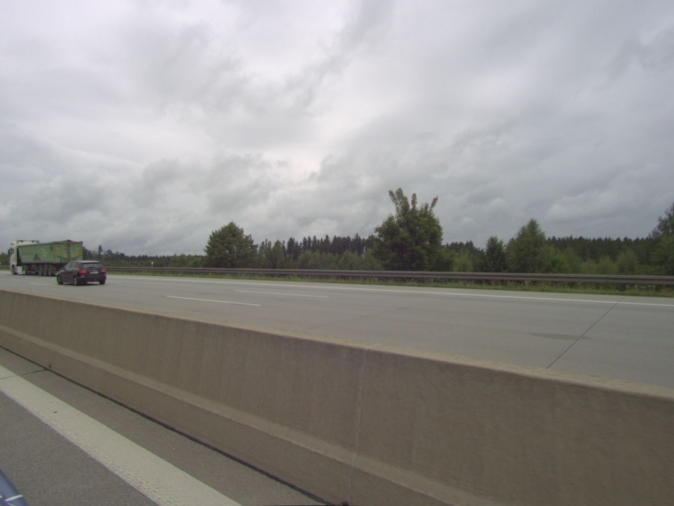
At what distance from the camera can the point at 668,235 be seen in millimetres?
41773

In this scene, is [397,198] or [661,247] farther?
[661,247]

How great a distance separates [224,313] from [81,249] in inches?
1317

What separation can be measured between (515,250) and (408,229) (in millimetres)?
30527

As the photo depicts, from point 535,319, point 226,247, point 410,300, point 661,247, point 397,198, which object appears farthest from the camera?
point 661,247

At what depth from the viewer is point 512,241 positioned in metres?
55.0

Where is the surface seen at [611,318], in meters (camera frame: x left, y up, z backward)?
(-6.90, -1.60, -11.05)

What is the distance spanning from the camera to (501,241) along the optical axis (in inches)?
2288

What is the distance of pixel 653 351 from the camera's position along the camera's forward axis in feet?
24.1

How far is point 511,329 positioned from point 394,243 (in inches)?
735

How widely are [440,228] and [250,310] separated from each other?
64.6 feet

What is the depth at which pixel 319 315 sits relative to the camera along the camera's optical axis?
11.9 meters

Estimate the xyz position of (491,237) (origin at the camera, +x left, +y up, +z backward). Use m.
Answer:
(-20.40, 2.00, -56.93)

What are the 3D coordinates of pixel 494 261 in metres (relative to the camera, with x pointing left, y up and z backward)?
(-20.26, -1.07, -55.63)

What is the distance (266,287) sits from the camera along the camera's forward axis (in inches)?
923

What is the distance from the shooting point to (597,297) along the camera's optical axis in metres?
15.9

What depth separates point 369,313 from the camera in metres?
12.2

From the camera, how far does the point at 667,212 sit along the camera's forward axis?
45634 mm

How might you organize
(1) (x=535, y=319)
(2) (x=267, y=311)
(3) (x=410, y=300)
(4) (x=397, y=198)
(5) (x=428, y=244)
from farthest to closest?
(4) (x=397, y=198) > (5) (x=428, y=244) > (3) (x=410, y=300) > (2) (x=267, y=311) > (1) (x=535, y=319)

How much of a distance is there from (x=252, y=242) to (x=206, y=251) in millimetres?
4854

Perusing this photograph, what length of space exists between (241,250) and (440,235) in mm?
22046

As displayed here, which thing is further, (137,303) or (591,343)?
(137,303)

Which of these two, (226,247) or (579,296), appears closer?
(579,296)
